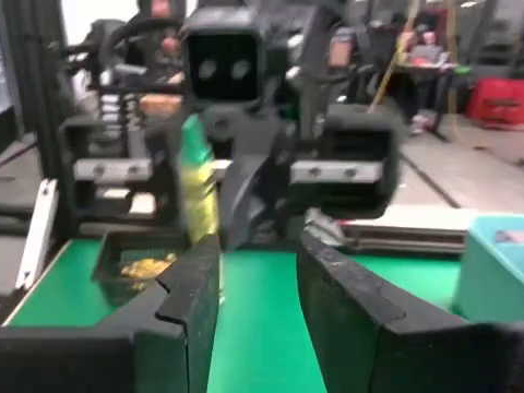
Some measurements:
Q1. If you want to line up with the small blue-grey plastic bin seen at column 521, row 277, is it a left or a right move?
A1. The answer is right.

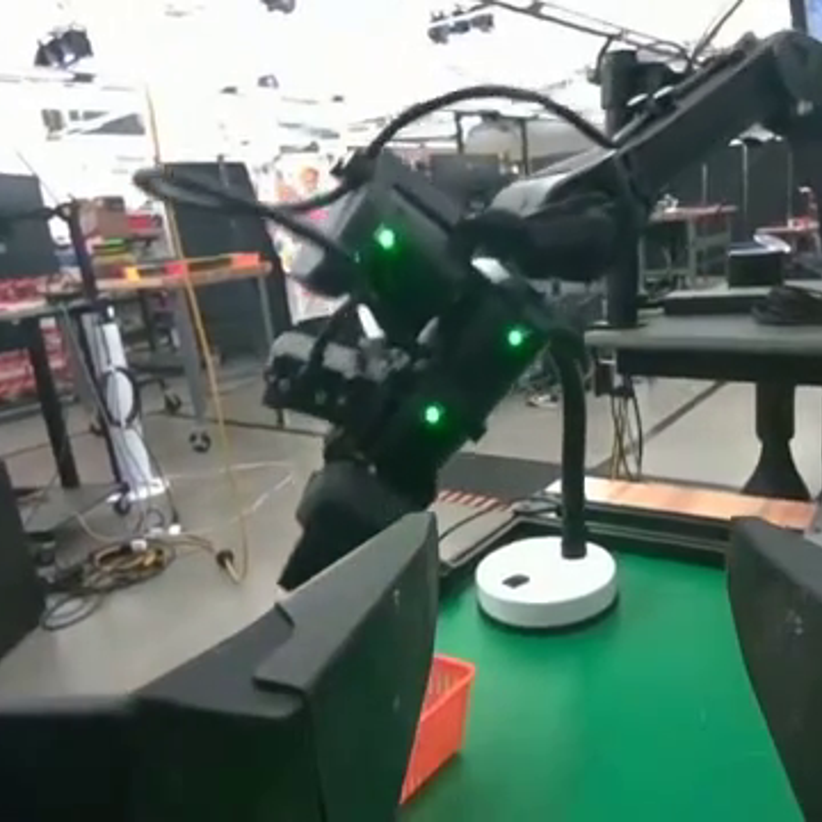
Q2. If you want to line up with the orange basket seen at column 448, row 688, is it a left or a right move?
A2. The answer is left.

